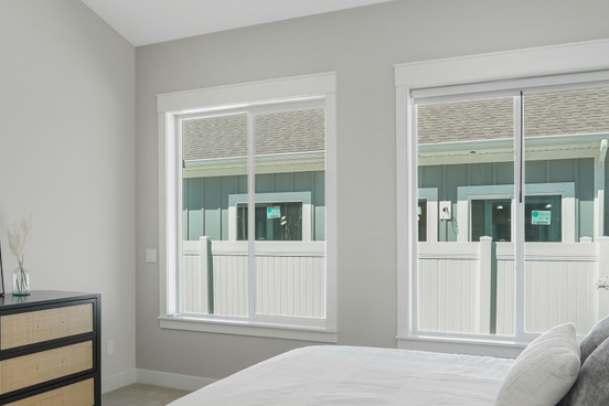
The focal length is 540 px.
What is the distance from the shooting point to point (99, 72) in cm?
419

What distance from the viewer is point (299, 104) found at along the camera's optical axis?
410cm

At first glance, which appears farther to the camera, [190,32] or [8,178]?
[190,32]

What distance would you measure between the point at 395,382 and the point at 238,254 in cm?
259

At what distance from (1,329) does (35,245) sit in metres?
0.93

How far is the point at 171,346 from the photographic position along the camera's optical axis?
13.9 ft

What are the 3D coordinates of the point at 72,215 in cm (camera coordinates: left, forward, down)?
(170, 384, 10)

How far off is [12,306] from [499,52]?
3208 mm

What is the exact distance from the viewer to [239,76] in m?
4.17

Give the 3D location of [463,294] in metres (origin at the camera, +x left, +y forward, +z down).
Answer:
(-1.05, 3.58, 0.61)

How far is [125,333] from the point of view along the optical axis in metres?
4.27

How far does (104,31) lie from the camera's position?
4268mm

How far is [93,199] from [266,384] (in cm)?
278

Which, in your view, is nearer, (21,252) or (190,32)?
(21,252)

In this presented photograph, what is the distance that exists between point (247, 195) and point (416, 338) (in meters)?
1.69

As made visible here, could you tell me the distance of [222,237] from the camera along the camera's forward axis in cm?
435

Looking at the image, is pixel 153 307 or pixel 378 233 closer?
pixel 378 233

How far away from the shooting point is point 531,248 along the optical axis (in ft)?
11.4

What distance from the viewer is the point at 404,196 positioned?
11.9 ft

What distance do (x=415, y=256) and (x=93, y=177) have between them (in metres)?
2.47

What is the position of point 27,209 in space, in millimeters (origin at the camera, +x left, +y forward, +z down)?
(1862, 3507, 45)
